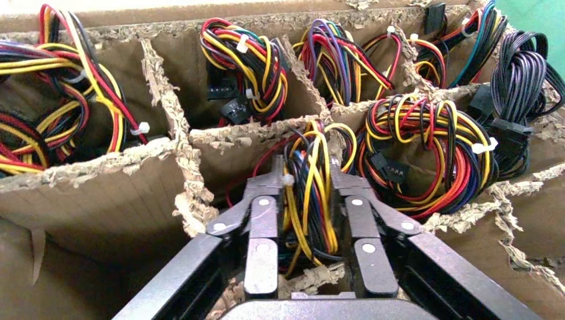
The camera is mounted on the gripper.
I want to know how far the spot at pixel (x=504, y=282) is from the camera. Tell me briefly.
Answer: The spot at pixel (x=504, y=282) sits about 19.2 cm away.
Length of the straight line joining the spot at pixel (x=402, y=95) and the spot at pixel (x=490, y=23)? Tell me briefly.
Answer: I get 9.3 cm.
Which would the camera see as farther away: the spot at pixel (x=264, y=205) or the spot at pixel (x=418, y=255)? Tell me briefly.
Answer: The spot at pixel (x=264, y=205), I'd say.
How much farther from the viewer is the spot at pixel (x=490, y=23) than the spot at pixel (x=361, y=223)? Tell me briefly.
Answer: Approximately 11.0 cm.
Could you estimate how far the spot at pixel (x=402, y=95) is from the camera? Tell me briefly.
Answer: The camera is 18.8 cm from the spot at pixel (x=402, y=95).
